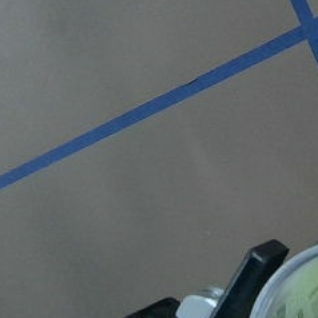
**The spot at (274, 214) closer than 10 in to the lens? True or false?**
false

**The spot at (72, 188) closer than 40 in to the lens? True or false?**
true

**The spot at (130, 272) closer than 40 in to the lens? True or false?**
true

**The spot at (245, 100) closer than 9.7 in to the lens? True or false?**
false

**The spot at (316, 106) closer than 30 in to the lens? True or false?**
true

**The spot at (176, 257) closer than 30 in to the lens? True or false?**
true

**So how far away from us is the spot at (277, 110) in this picture?**
16.0 in

